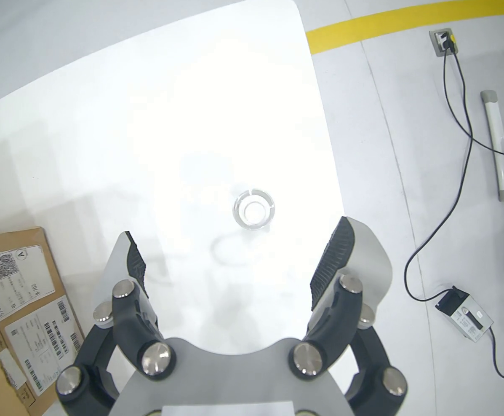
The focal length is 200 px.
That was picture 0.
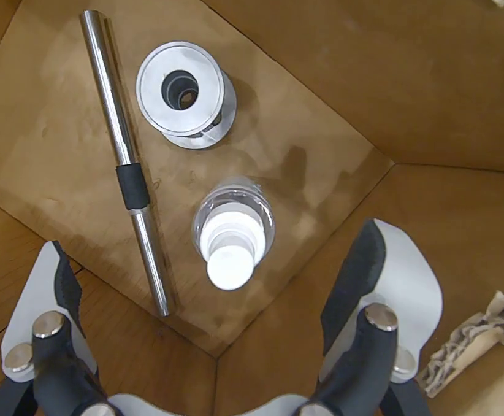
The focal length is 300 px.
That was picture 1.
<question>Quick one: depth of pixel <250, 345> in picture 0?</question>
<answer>approximately 29.8 cm</answer>
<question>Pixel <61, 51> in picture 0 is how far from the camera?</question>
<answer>approximately 83.4 cm</answer>
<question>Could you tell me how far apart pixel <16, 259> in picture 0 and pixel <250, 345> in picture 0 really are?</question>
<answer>approximately 33.6 cm</answer>
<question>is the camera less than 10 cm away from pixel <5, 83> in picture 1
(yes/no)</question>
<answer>no</answer>
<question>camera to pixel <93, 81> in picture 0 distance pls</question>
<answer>approximately 26.4 cm</answer>
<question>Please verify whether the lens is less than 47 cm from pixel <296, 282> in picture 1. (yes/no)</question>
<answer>yes</answer>
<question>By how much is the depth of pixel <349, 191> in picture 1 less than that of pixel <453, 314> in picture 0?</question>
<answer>58.5 cm</answer>
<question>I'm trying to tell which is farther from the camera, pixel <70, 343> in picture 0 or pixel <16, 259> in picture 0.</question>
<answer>pixel <70, 343> in picture 0</answer>
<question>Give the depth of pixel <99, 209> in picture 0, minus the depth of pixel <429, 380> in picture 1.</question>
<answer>17.5 cm</answer>
